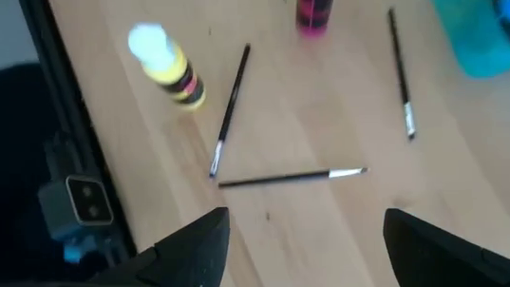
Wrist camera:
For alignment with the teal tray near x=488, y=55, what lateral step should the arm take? 171 millimetres right.
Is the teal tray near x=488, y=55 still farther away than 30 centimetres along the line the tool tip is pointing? No.
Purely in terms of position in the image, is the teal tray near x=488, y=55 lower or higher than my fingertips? Higher.
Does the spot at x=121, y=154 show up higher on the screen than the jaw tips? Yes.
